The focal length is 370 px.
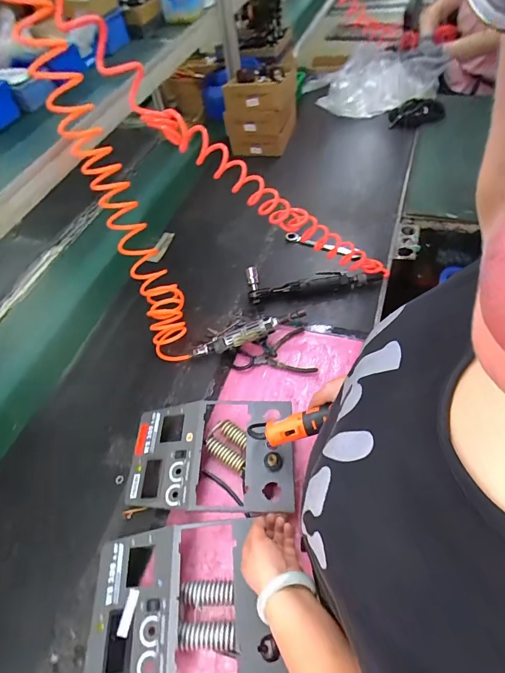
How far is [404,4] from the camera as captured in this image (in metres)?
1.492

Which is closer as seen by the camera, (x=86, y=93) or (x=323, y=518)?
(x=323, y=518)

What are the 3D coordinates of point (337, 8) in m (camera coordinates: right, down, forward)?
(0.393, -1.518, 1.731)

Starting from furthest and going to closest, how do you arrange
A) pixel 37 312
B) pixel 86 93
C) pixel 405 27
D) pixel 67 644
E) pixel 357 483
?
1. pixel 405 27
2. pixel 37 312
3. pixel 86 93
4. pixel 67 644
5. pixel 357 483

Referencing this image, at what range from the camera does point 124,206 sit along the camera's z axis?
810 mm

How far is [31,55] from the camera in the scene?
732 millimetres

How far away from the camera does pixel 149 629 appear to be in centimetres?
54.0

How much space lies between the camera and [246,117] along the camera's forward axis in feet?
3.856

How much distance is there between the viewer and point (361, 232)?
1085 mm

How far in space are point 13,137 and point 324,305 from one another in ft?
2.523

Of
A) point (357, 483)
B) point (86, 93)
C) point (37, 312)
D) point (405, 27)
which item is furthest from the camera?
point (405, 27)

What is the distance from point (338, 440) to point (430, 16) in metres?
1.693

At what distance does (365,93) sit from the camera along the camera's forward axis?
4.301 ft

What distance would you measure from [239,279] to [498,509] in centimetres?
90.8

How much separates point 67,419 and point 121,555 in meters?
0.346

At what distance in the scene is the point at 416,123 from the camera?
1.220 meters

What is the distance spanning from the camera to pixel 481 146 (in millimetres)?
1108

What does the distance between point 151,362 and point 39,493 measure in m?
0.349

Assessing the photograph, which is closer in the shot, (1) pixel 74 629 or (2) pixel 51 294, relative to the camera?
(1) pixel 74 629

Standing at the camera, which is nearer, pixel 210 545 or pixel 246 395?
pixel 210 545

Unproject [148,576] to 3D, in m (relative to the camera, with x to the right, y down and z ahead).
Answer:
(-0.173, 0.400, 0.624)

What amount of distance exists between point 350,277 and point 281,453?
479 mm

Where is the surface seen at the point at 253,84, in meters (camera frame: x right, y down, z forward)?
(0.004, -0.747, 1.111)
